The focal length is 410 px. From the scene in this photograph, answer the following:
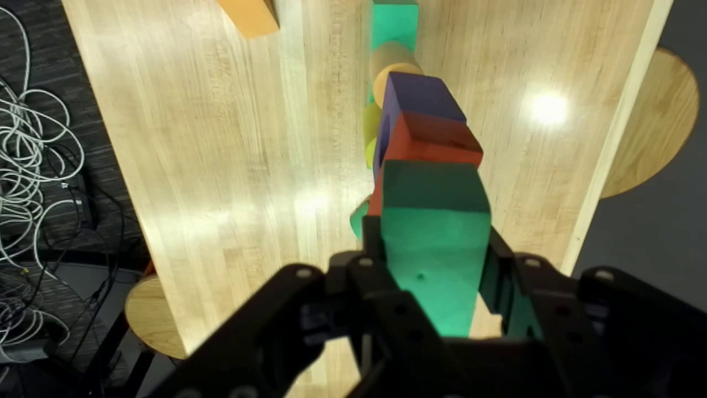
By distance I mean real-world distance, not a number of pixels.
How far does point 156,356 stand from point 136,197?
68.82 inches

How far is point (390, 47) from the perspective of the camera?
323 millimetres

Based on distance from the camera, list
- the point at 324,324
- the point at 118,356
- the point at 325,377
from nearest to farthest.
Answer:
the point at 324,324 → the point at 325,377 → the point at 118,356

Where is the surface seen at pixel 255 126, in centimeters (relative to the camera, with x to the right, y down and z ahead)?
(-11.2, -8.3, 46.3)

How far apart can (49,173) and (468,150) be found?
5.737ft

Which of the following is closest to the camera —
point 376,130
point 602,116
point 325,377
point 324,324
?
point 324,324

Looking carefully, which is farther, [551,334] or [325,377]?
[325,377]

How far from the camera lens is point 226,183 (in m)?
0.502

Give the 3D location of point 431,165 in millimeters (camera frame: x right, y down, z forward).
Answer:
(31, -14, 162)

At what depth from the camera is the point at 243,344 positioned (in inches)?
3.50

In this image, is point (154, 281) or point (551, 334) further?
point (154, 281)

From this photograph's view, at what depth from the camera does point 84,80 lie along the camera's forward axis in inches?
52.46

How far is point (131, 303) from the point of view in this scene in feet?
3.467

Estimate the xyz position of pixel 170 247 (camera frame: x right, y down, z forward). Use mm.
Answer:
(-251, 67, 555)

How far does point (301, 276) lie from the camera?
0.115 metres

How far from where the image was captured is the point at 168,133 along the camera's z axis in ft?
1.533

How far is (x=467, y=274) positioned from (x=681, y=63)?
34.92 inches

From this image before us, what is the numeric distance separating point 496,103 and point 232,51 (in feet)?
0.955

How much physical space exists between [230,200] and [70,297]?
171.8cm

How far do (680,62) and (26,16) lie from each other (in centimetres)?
169.8

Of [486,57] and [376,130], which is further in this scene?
[486,57]

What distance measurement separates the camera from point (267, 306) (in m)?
0.102

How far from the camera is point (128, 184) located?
0.504 m
